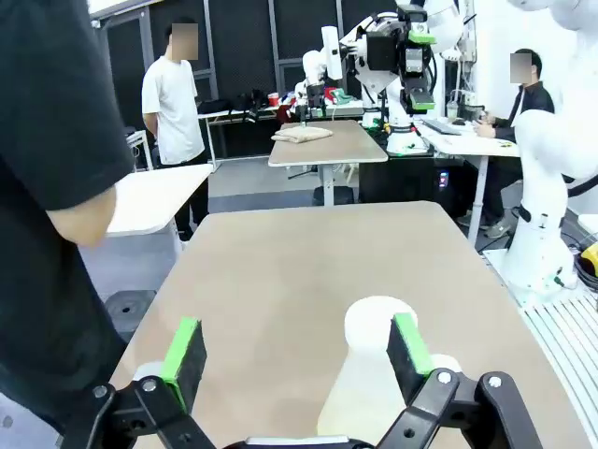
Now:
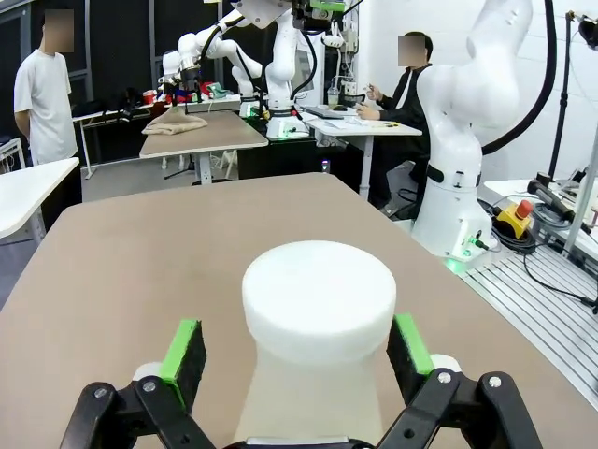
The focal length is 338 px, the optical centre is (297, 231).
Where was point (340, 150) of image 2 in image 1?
[459, 163]
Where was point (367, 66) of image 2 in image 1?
[486, 77]
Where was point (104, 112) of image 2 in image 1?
[229, 112]
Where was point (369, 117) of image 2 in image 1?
[485, 134]
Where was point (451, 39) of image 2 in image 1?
[564, 54]
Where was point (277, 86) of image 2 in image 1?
[397, 104]
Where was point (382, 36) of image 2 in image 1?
[499, 47]
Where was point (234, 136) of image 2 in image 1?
[355, 148]
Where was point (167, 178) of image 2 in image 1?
[291, 178]
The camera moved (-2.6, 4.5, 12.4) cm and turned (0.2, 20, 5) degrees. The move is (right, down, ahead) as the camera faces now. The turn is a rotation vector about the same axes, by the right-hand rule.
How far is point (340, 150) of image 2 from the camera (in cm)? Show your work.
Same point in image 1: (459, 163)
Lens distortion: too large to triangulate
Depth by eye ≈ 254.1 cm
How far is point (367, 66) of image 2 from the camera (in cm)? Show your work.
Same point in image 1: (486, 77)
Lens distortion: too large to triangulate
Depth by eye ≈ 408.6 cm
